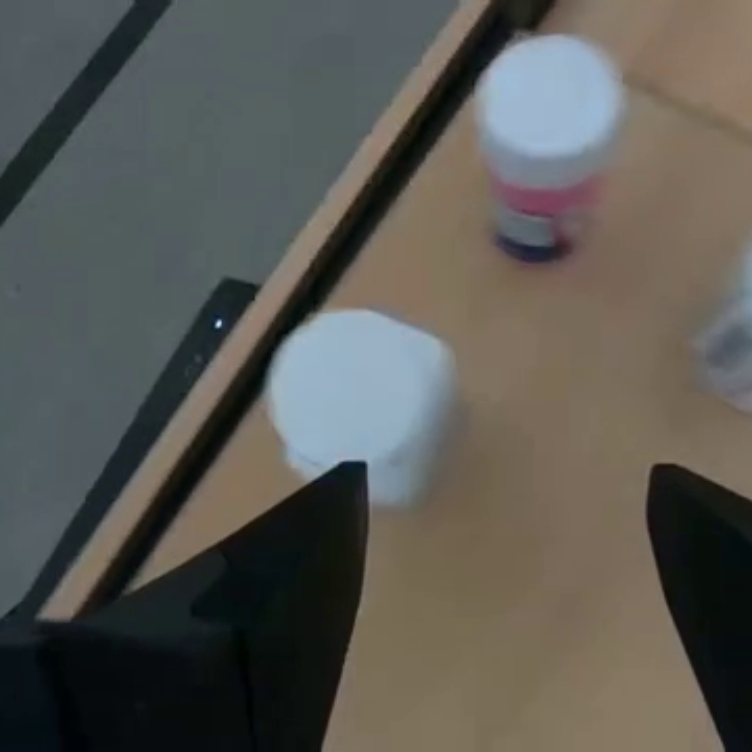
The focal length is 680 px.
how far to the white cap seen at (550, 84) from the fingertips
~12.1 cm

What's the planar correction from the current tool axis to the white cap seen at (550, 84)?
1.3 cm right; 6.9 cm up

